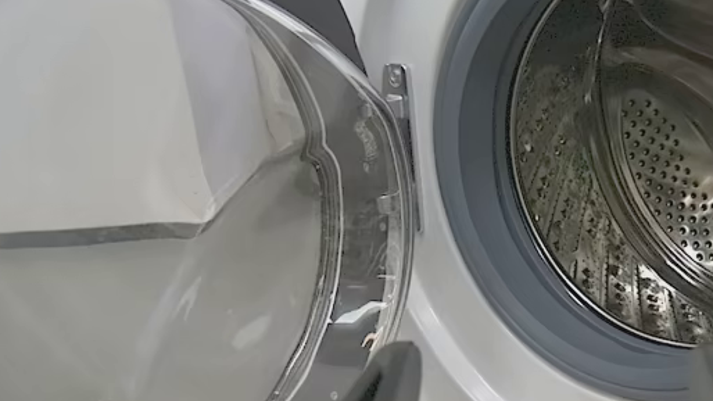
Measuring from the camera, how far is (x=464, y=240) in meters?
0.590

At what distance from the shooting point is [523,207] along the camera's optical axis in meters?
0.632

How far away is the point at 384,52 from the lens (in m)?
0.608

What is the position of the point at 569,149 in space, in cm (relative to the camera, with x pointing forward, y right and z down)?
(83.7, 26.1, -6.8)

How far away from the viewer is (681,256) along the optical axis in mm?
809

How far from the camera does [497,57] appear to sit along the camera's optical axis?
0.560m

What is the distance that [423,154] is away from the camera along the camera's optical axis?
59.2cm

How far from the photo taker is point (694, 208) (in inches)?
30.90

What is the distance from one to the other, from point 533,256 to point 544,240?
2.7 cm

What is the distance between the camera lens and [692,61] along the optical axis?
29.59 inches

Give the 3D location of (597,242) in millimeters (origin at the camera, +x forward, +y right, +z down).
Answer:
(812, 292, 47)

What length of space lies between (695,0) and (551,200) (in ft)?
0.891

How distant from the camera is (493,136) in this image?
1.989 ft

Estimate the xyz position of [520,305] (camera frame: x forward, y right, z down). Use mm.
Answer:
(562, 135, 88)
